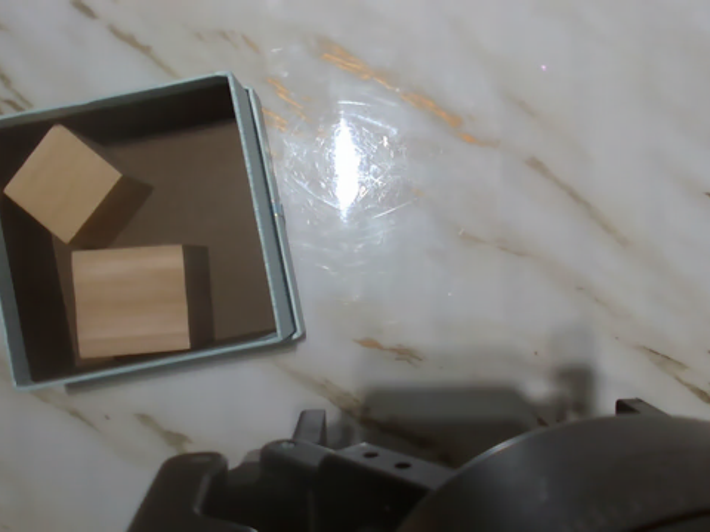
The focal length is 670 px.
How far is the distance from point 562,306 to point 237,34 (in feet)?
0.884

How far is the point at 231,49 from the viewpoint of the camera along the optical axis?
42.7cm

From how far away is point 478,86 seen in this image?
16.74 inches

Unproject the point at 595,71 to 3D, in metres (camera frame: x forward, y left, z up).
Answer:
(0.424, -0.152, 0.123)

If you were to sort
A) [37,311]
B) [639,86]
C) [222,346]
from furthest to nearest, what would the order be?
[639,86]
[37,311]
[222,346]

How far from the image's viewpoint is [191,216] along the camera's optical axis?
424 mm

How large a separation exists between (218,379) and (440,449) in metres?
0.149

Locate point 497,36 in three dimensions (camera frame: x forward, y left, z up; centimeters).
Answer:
(42.5, -9.0, 14.5)

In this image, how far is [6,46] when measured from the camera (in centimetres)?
42.8

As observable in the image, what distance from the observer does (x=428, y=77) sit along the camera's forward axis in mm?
426

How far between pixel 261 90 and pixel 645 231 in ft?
0.852

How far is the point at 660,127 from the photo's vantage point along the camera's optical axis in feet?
1.389

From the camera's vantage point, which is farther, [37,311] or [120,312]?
[37,311]

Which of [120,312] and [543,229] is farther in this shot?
[543,229]

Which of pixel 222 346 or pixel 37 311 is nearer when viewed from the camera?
pixel 222 346

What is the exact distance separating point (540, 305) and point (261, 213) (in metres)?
0.187

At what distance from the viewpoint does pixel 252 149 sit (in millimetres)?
380

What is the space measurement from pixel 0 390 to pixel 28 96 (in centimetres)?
18.9

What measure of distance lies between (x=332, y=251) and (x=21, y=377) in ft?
0.624

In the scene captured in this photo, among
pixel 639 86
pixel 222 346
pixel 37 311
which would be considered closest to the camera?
pixel 222 346

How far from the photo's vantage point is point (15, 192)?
1.234 feet

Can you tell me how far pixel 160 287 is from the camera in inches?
14.35

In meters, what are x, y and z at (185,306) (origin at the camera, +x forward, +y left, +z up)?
(0.365, 0.092, -0.022)
